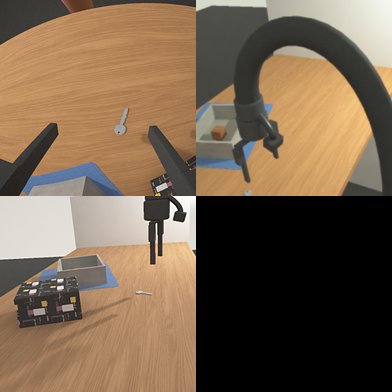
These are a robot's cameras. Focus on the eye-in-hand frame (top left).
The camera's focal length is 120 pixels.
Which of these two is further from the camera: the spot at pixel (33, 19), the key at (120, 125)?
Farther: the spot at pixel (33, 19)
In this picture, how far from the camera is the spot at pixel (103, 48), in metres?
Its depth is about 0.186 metres.
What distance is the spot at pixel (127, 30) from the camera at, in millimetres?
About 175 millimetres from the camera.
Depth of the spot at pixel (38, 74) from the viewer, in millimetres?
It's 206 millimetres away.
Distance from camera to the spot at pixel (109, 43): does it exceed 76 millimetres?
yes
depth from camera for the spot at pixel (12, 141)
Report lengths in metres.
About 0.255 metres from the camera.
